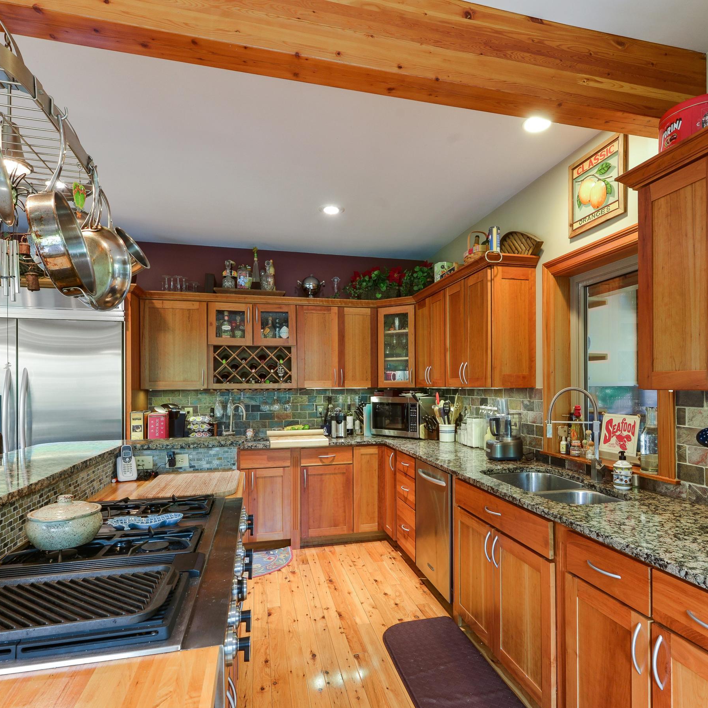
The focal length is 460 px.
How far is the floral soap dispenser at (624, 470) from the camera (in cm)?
194.7
